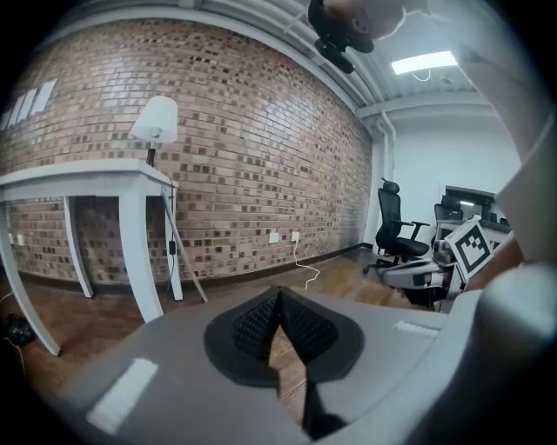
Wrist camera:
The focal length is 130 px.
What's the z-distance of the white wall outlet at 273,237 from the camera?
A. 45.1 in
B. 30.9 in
A
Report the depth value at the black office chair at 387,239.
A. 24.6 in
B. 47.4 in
B
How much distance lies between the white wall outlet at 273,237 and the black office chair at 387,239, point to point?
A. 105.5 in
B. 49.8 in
B
